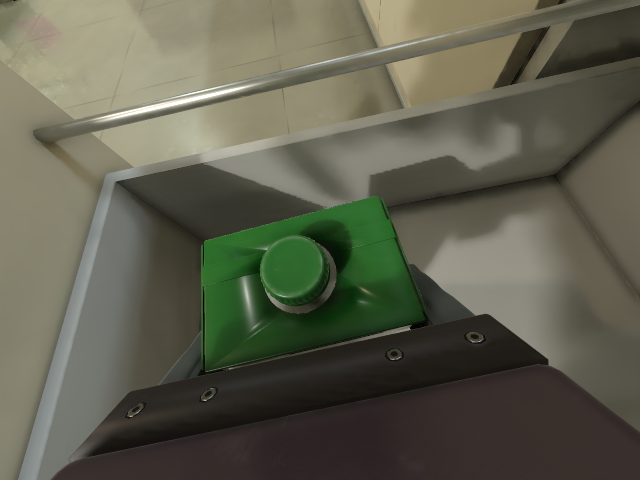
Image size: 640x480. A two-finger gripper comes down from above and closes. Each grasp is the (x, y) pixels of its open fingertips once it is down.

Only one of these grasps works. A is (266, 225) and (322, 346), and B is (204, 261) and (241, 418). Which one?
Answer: A

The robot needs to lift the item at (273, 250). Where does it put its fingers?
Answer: [[250, 313], [343, 238]]

